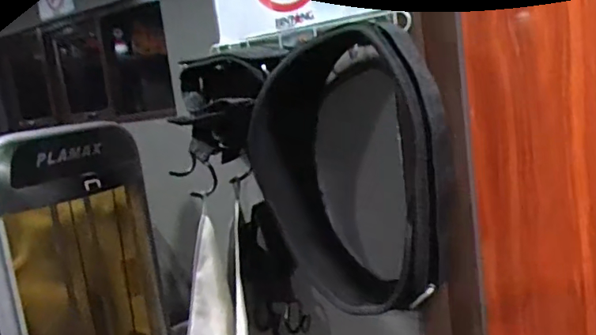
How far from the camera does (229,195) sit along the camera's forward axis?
0.88m

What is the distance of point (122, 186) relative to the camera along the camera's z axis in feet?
6.72

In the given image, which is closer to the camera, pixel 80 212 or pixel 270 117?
pixel 270 117

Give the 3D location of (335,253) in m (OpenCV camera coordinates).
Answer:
(0.056, 0.127, 0.802)

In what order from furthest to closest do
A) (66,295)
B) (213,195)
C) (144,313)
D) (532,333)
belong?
(144,313), (66,295), (213,195), (532,333)

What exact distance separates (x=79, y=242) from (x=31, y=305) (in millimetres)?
250

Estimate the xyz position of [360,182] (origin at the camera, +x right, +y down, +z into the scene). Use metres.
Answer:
(0.093, 0.022, 0.806)

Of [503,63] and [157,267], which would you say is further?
[157,267]

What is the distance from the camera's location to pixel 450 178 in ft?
2.59

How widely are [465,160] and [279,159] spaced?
27.2cm

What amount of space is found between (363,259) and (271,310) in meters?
0.20

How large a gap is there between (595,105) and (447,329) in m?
0.38

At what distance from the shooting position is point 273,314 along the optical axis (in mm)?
912

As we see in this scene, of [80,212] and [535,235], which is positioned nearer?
[535,235]

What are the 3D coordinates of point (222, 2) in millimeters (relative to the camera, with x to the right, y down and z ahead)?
(-123, -269, 882)

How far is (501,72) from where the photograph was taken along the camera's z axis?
0.73 meters

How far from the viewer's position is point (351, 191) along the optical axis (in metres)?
0.81

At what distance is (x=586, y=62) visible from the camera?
26.56 inches

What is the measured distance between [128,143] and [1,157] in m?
0.48

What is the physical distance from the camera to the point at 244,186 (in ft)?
2.91

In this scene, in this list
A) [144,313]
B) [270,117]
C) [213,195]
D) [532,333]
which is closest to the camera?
[270,117]

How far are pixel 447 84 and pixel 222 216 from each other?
0.41 meters

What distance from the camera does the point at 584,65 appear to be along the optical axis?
2.219ft
